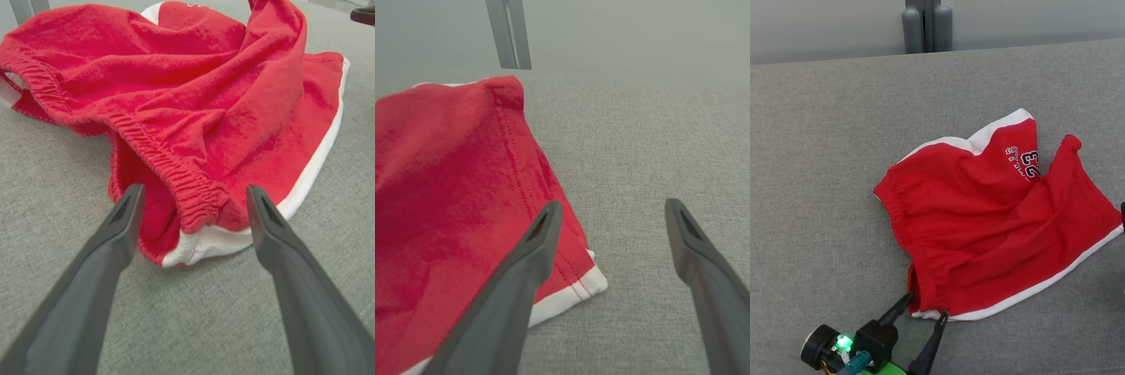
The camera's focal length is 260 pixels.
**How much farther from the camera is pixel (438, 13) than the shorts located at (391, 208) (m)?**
0.476 metres

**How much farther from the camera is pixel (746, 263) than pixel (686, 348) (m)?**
0.023 metres

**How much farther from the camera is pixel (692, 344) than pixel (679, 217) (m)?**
0.026 metres

